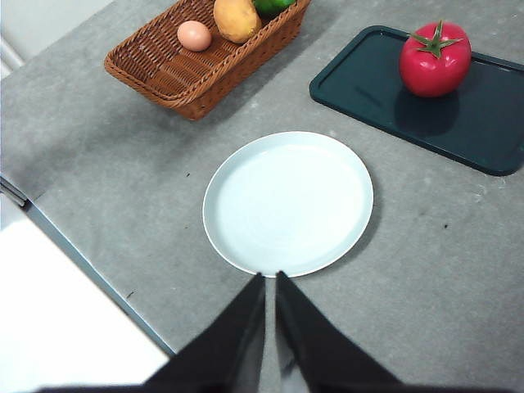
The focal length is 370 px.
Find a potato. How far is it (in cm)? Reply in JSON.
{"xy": [236, 18], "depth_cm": 52.7}
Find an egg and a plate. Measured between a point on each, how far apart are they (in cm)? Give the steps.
Egg: at (194, 34), depth ≈ 56.2 cm
Plate: at (246, 175), depth ≈ 44.2 cm
Difference in the image plane ≈ 23.6 cm
Depth difference = 56.2 - 44.2 = 12.0 cm
Distance = sqrt(difference in the image plane^2 + depth difference^2) = sqrt(23.6^2 + 12.0^2) = 26.5 cm
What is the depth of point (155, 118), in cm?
54.5
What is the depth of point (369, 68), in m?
0.498
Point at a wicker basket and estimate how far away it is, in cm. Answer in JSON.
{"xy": [176, 74], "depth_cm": 58.2}
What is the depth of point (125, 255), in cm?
42.3
